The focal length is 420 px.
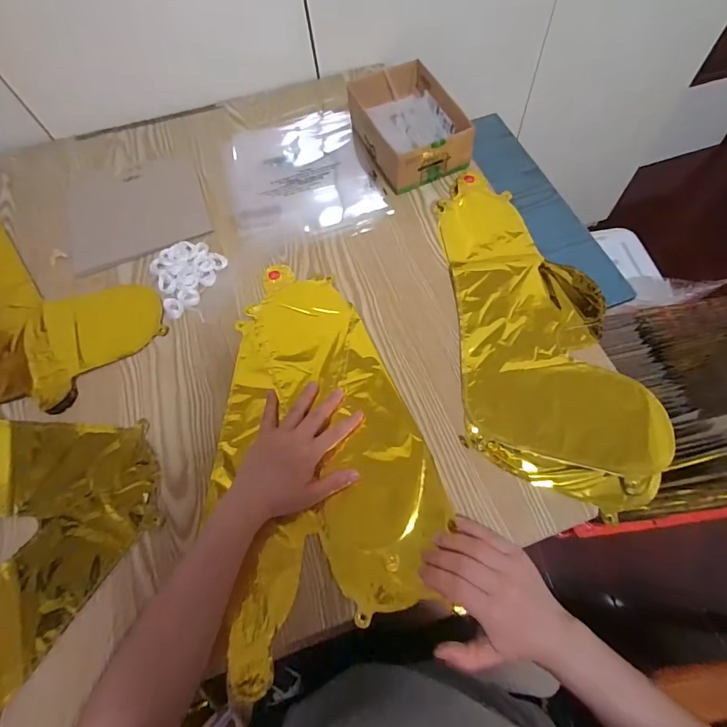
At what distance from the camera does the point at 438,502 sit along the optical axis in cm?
44.3

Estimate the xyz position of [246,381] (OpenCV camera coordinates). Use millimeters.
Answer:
(-138, 20, 516)

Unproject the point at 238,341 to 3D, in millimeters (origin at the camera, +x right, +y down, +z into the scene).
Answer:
(-155, -29, 538)

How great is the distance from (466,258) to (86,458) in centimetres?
51.2

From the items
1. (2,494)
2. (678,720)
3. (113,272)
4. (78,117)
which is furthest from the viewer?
(78,117)

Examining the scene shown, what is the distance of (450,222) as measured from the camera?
584 millimetres

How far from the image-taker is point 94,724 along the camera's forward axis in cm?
34.4

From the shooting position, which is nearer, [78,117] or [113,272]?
[113,272]

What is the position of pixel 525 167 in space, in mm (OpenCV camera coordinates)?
(251, -304, 625)

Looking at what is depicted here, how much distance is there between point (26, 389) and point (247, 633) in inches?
15.43

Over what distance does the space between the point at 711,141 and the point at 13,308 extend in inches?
103.03

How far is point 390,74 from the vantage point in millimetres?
637

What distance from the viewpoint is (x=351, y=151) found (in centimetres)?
68.2

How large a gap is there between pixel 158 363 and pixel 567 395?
490 mm

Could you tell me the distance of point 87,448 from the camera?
49.9cm

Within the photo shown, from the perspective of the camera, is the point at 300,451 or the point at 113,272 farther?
the point at 113,272

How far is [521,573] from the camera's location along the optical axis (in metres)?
0.383

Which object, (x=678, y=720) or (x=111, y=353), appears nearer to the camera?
(x=678, y=720)

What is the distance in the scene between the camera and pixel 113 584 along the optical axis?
1.452 feet

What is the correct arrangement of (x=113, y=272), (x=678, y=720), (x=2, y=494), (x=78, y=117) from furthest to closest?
(x=78, y=117) > (x=113, y=272) > (x=2, y=494) > (x=678, y=720)

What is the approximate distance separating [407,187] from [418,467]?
40.6 centimetres

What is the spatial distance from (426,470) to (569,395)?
18.2 cm

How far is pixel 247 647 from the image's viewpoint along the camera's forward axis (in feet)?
1.344
